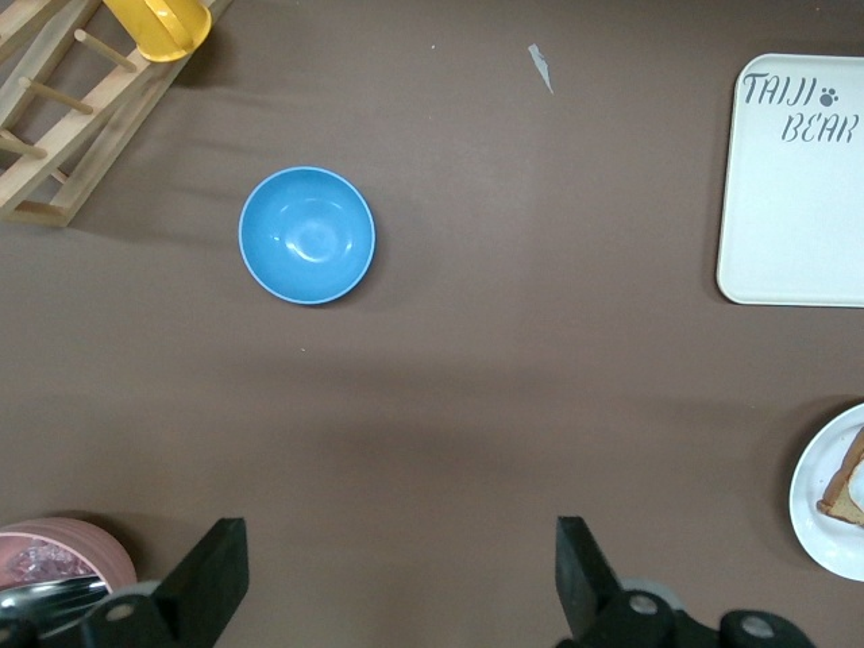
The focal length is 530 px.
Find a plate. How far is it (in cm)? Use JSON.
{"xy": [793, 201], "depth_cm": 57.1}
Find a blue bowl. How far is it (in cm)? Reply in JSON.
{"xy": [307, 228], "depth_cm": 55.0}
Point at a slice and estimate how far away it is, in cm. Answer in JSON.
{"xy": [841, 502], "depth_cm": 59.7}
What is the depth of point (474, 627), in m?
0.63
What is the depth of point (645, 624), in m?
0.10
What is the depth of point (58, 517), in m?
0.60
